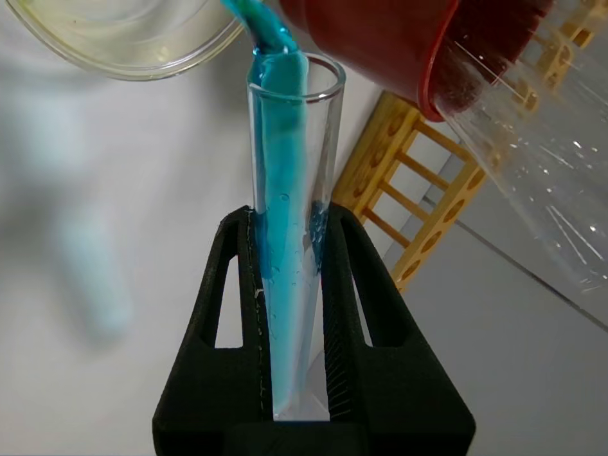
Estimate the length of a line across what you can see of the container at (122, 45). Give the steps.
True size ≈ 6.0 cm
Opposite edges: (40, 40), (232, 40)
Size in pixels = 232 - 40 = 192 px
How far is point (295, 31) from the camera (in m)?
0.213
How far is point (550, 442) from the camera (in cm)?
46.3
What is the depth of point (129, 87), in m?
0.175
